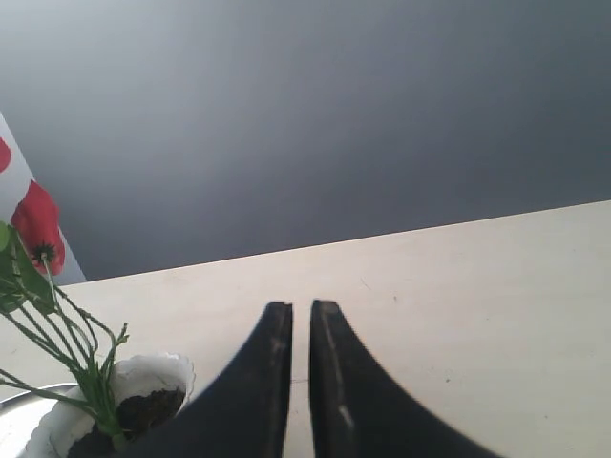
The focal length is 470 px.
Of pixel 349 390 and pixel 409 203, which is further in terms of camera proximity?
pixel 409 203

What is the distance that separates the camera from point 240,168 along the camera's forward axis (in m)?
1.037

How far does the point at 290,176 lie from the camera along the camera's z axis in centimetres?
101.8

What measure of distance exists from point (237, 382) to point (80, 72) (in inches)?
43.81

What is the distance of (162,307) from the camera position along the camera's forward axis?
2.300ft

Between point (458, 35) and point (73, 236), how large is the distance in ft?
3.417

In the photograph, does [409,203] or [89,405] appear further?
[409,203]

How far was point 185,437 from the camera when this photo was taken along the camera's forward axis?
63mm

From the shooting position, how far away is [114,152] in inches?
43.20

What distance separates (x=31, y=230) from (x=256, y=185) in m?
0.607

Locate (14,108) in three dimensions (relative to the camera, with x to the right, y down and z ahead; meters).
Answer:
(-0.678, -0.240, 1.113)

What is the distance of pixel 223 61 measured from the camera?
0.947 metres

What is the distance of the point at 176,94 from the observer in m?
1.001

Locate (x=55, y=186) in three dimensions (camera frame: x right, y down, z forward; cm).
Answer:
(-62.1, -6.1, 118.7)

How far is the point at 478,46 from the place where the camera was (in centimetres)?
83.1

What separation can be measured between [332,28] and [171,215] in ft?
1.879

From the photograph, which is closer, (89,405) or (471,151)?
(89,405)

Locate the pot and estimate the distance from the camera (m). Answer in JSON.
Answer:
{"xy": [157, 366], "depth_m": 0.416}
